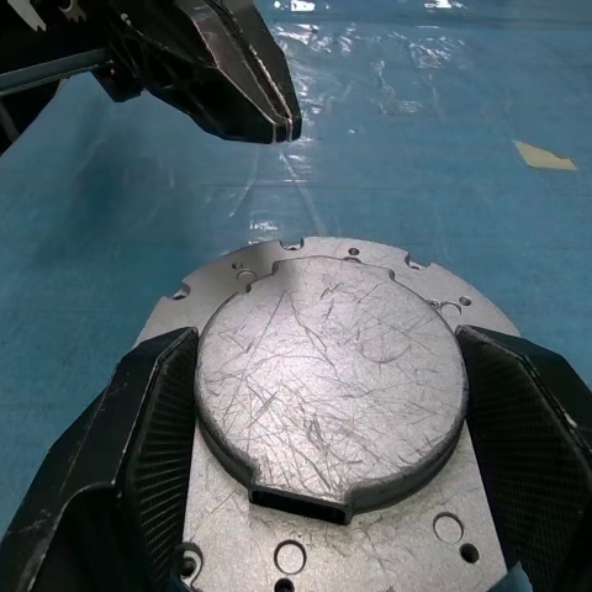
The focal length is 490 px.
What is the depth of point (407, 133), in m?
0.274
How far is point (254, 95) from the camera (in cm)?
9.6
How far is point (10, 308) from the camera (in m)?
0.179
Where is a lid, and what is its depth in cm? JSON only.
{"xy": [305, 407], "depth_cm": 8.4}
